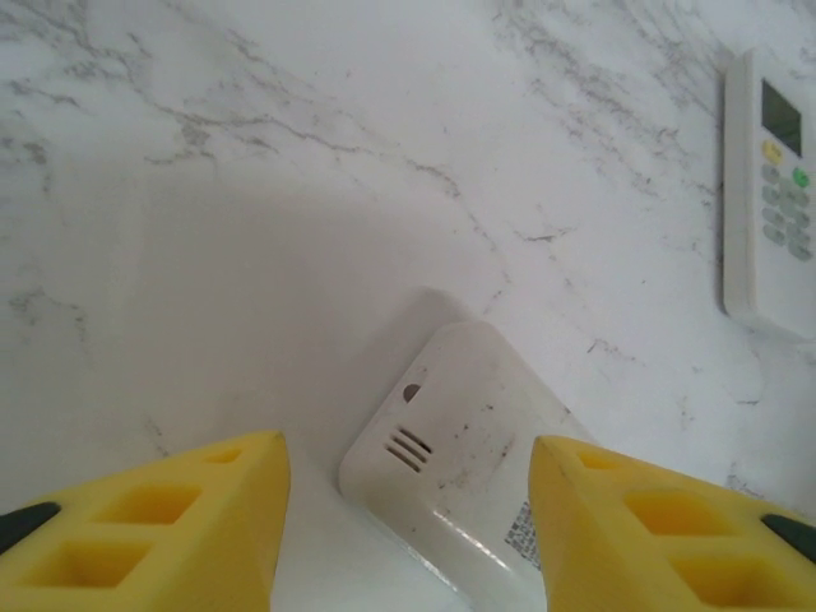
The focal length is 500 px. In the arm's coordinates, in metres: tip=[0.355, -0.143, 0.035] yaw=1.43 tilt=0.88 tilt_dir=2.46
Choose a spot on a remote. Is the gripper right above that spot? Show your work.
Remote: at (459, 478)
Going straight down, the gripper lands at: (374, 452)
Gap right in the image ≈ 0.019 m
Gap up in the image ≈ -0.006 m
Image right, in the arm's axes = (cos(yaw), sin(yaw)) = (cos(1.43), sin(1.43)) = (0.140, 0.990)
Image up, in the arm's axes = (-sin(yaw), cos(yaw)) = (-0.990, 0.140)
Move = gap right · image right + gap up · image up = 0.019 · (0.140, 0.990) + (-0.006) · (-0.990, 0.140) = (0.009, 0.018) m
Goal = tip + move = (0.355, -0.143) + (0.009, 0.018) = (0.364, -0.125) m
Length of the move = √(0.009² + 0.018²) = 0.02012 m
Lined up (within 0.02 m)? 0.02012 ≥ 0.02, so no
